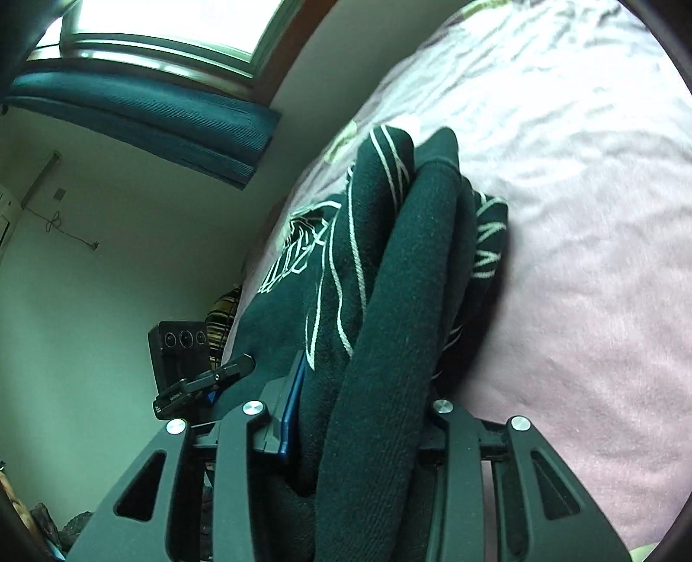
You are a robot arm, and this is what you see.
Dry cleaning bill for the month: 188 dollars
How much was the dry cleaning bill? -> 188 dollars
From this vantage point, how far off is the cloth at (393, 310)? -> 7.3 centimeters.
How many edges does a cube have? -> 12 edges
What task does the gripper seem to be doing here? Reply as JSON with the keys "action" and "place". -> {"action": "handling or folding a dark garment", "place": "on a bed"}
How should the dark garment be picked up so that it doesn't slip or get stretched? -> Grip a thick fold and lift gently
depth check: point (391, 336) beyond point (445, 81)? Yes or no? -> No.
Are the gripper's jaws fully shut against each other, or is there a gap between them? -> There's a gap between them
